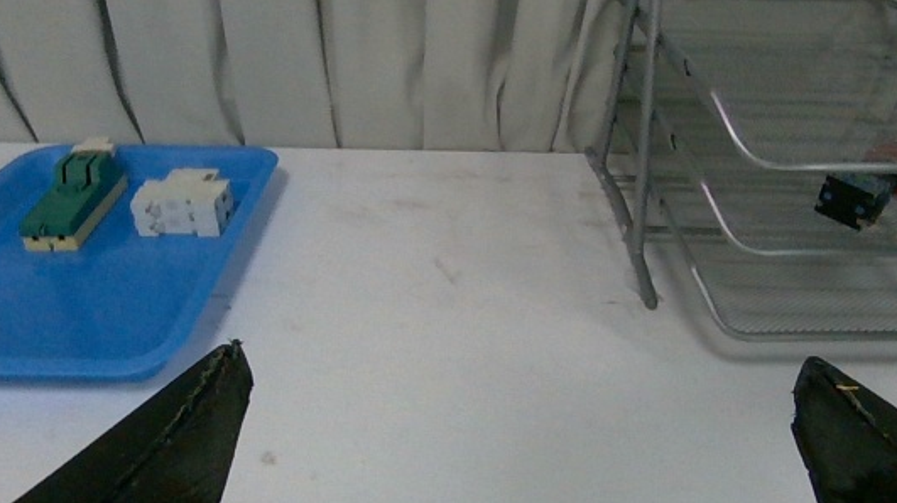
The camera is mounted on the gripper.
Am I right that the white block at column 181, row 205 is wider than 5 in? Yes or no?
No
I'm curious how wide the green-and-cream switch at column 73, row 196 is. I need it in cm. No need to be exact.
6
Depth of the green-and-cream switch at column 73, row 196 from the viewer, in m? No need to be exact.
0.59
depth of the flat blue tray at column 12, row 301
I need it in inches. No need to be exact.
20
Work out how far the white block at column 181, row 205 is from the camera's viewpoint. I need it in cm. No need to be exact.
58
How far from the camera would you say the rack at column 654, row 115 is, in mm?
547
